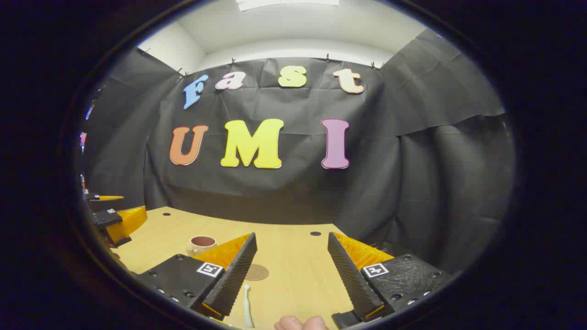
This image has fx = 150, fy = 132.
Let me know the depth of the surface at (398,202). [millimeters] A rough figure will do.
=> 679
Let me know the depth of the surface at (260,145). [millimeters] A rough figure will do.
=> 792
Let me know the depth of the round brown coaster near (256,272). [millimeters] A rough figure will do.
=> 314
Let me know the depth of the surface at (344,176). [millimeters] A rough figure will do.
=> 737
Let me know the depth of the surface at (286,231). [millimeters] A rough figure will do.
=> 662
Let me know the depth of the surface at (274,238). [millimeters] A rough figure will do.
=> 578
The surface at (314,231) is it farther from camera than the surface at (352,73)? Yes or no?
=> No
